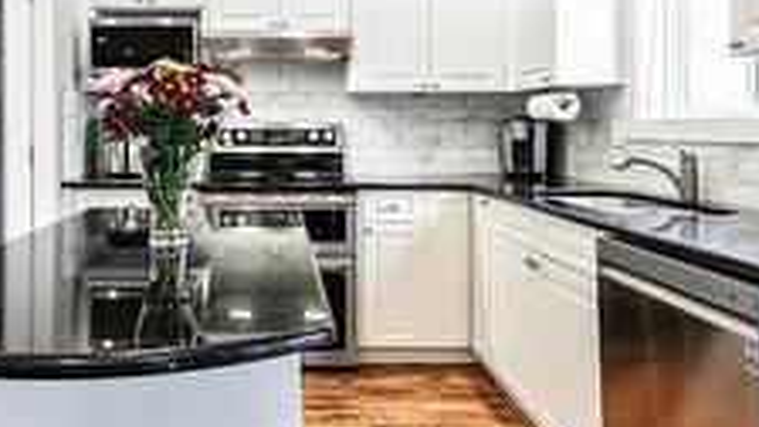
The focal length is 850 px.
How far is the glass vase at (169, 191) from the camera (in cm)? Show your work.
Edge pixels: (179, 147), (175, 251)
Actual span ~ 25.0 cm
Span in the image = sqrt((179 - 175)**2 + (251 - 147)**2) = 104 px
Distance = focal length * actual span / span in the image = 850 * 25.0 / 104 = 204.3 cm
